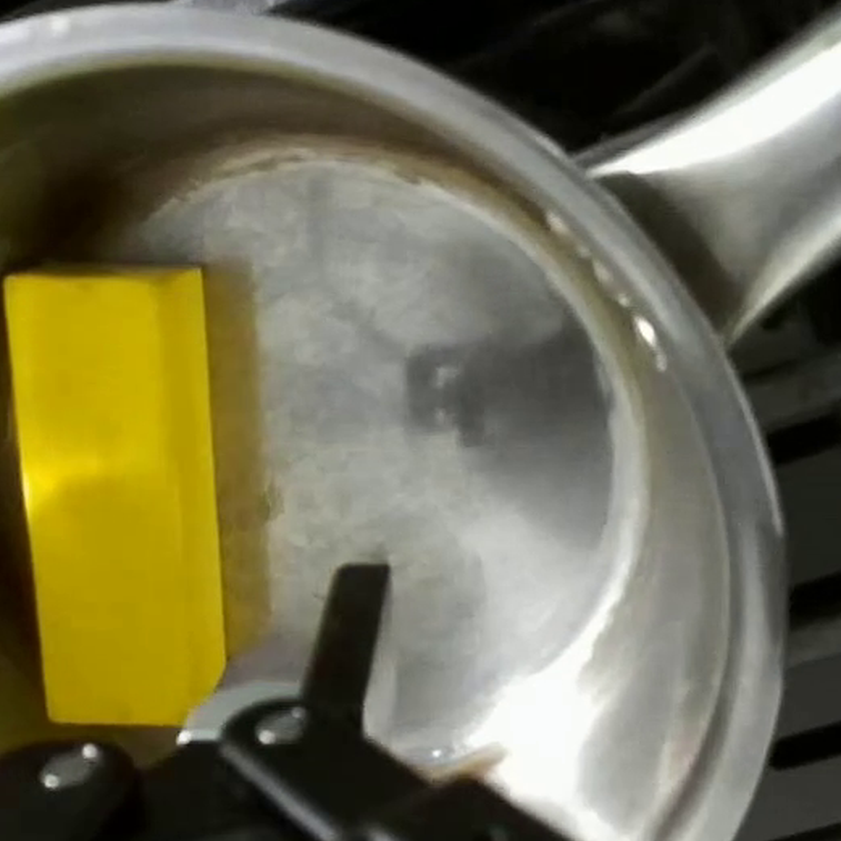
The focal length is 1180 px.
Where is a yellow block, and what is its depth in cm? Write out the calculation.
Position in the image: (115, 494)
Edges: (104, 272), (135, 725)
Apparent size = √((135 − 104)² + (725 − 272)²) = 454 px
Physical size ≈ 8.3 cm
Depth = focal length × physical size / apparent size = 1180 × 8.3 / 454 = 21.6 cm
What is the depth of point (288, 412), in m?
0.232
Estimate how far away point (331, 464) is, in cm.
23.4
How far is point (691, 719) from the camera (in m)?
0.174
